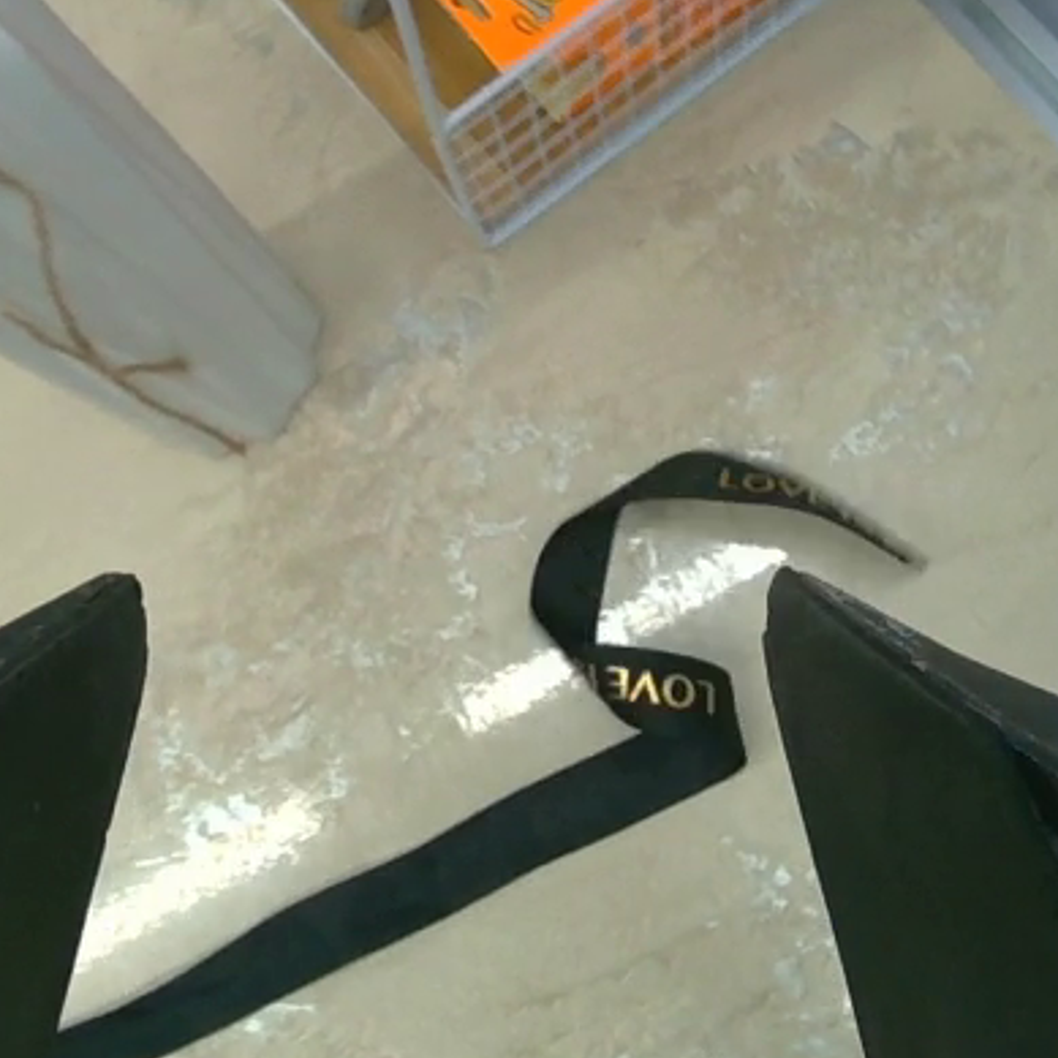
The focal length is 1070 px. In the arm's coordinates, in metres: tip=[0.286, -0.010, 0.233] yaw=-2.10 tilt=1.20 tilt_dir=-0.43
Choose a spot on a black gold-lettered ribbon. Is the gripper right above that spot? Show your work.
Black gold-lettered ribbon: at (673, 697)
Spot straight below the gripper: (625, 722)
Offset right in the image ≈ 0.016 m
Offset up in the image ≈ 0.008 m
Image right, in the arm's axes = (cos(yaw), sin(yaw)) = (cos(-2.10), sin(-2.10)) = (-0.505, -0.863)
Image up, in the arm's axes = (-sin(yaw), cos(yaw)) = (0.863, -0.505)
Move = offset right · image right + offset up · image up = 0.016 · (-0.505, -0.863) + 0.008 · (0.863, -0.505) = (-0.001, -0.018) m
New position = tip + move = (0.286, -0.010) + (-0.001, -0.018) = (0.285, -0.028) m
Distance to move = √((-0.001)² + (-0.018)²) = 0.018 m
Lined up (within 0.02 m)? 0.018 < 0.02, so yes
